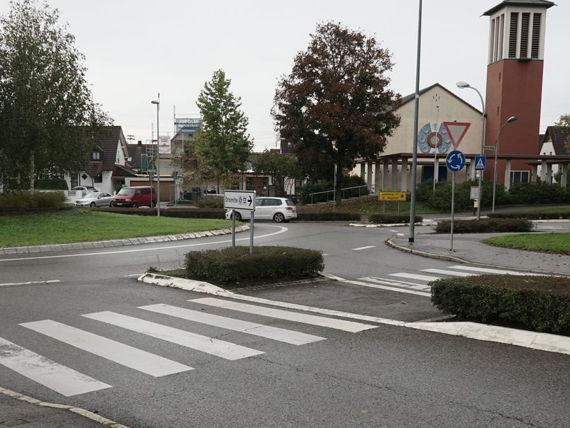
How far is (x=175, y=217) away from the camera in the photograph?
32.8 metres

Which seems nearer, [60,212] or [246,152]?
[60,212]

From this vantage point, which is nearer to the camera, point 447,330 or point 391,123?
point 447,330

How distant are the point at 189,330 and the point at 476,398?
370 centimetres

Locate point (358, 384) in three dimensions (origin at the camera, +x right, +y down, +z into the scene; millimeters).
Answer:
(667, 1557, 5126)

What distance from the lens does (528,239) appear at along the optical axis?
20.0 m

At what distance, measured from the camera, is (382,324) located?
7.63 meters

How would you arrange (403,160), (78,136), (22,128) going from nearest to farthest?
(22,128) < (78,136) < (403,160)

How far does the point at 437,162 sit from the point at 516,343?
4356cm

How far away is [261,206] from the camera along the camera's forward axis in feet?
114

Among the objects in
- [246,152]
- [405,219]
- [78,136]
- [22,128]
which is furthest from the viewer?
[246,152]

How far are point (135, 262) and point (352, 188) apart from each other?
36454mm

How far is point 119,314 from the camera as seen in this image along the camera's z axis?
8148 millimetres

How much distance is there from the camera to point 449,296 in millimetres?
7732

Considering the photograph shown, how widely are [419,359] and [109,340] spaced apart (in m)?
3.60

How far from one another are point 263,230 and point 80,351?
20.8 m

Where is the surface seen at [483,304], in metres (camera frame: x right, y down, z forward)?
(2.55, 1.17, 7.37)

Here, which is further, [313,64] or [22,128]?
[313,64]

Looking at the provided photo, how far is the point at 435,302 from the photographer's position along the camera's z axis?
26.0ft

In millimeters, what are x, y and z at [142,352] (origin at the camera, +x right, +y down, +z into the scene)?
(-1594, 1544, 6135)

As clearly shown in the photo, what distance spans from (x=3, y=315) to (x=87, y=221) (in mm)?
16281

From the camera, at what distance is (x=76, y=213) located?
25.5 m

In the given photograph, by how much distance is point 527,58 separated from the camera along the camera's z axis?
53.2 m
